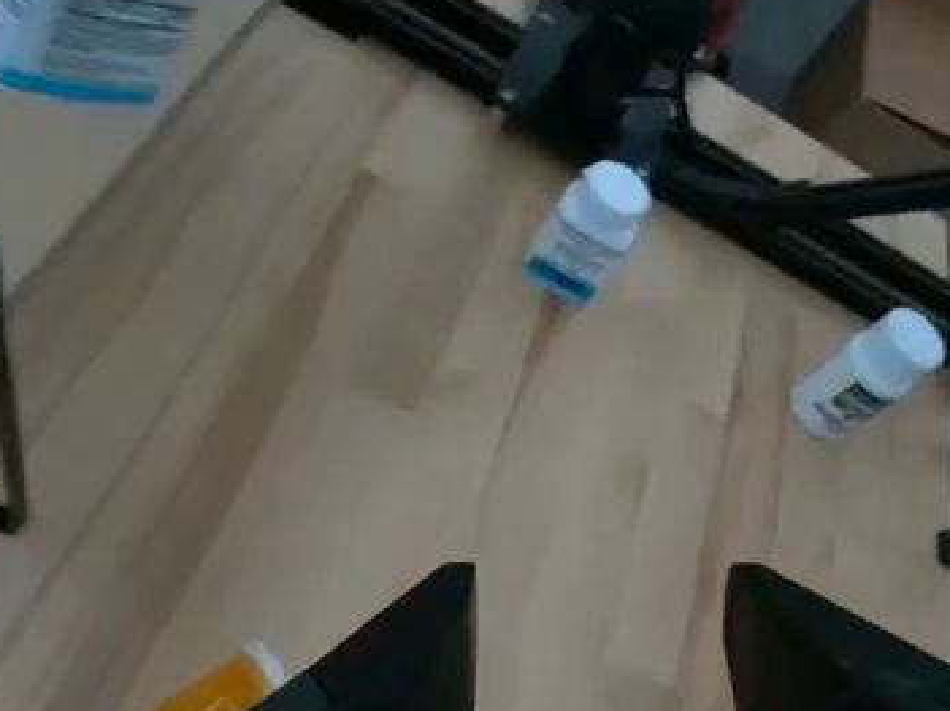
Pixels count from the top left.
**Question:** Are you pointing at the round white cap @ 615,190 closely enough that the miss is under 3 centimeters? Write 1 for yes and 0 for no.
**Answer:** 0

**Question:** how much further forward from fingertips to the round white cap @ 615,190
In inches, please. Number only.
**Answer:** 16.8

